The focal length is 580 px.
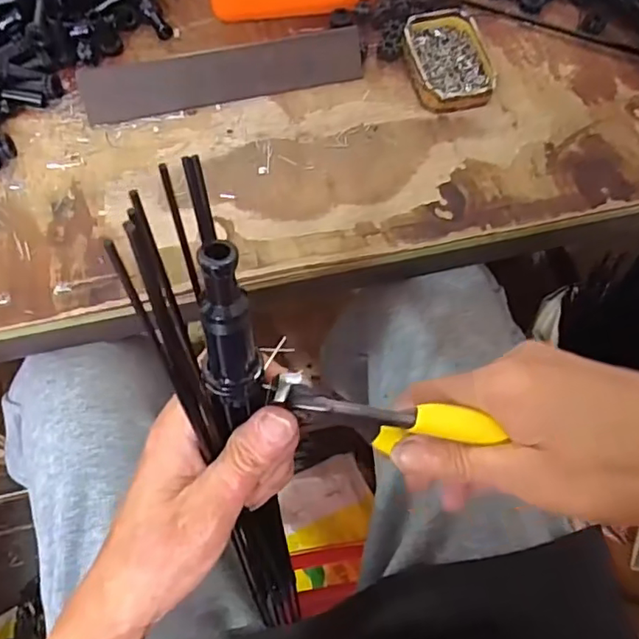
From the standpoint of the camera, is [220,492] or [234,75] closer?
[220,492]

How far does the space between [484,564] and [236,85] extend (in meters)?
0.41

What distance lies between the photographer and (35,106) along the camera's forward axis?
0.43m

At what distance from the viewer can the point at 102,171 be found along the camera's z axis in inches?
16.43

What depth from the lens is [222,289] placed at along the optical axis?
19.5 cm

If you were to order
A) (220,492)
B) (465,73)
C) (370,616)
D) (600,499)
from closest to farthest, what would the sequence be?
1. (600,499)
2. (220,492)
3. (370,616)
4. (465,73)

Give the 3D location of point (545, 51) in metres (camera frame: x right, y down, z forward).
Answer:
(0.189, -0.225, 0.481)

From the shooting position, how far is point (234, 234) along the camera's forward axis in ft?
1.33

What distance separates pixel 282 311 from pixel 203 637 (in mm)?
709

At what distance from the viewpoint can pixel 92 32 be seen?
17.54 inches

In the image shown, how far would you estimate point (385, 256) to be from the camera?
407 mm

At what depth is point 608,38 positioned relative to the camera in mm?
483

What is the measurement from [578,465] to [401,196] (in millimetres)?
258

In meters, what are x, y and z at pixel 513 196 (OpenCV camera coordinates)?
(0.143, -0.091, 0.425)

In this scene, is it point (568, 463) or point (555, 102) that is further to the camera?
point (555, 102)

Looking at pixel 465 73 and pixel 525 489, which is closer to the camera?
pixel 525 489

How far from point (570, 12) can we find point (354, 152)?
0.24 metres

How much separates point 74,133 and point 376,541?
15.59 inches

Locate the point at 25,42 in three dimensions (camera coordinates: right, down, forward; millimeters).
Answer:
(-223, -210, 429)

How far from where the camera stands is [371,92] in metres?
0.46

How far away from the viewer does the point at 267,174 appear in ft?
1.40

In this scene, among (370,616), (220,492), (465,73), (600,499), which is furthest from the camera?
(465,73)

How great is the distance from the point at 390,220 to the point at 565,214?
0.13 meters
